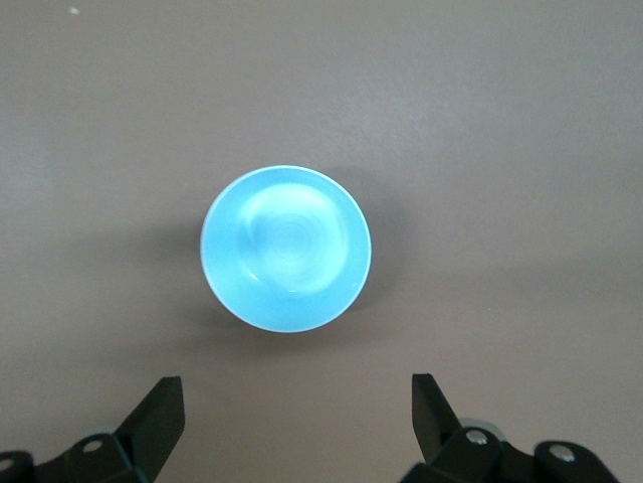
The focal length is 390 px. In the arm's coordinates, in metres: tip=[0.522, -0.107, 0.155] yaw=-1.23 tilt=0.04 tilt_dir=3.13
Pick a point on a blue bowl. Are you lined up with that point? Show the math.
Blue bowl: at (286, 238)
Going straight down, the gripper lands at: (311, 284)
Offset right in the picture ≈ -0.020 m
Offset up in the picture ≈ 0.039 m
Picture right, in the arm's axes = (cos(yaw), sin(yaw)) = (cos(-1.23), sin(-1.23)) = (0.334, -0.942)
Picture up, in the arm's axes = (-sin(yaw), cos(yaw)) = (0.942, 0.334)
Move = offset right * picture right + offset up * picture up = -0.020 * (0.334, -0.942) + 0.039 * (0.942, 0.334) = (0.030, 0.032) m
Goal = tip + move = (0.522, -0.107) + (0.030, 0.032) = (0.552, -0.075) m
Distance to move = sqrt(0.030^2 + 0.032^2) = 0.044 m
Lined up (within 0.02 m)? 0.044 >= 0.02, so no
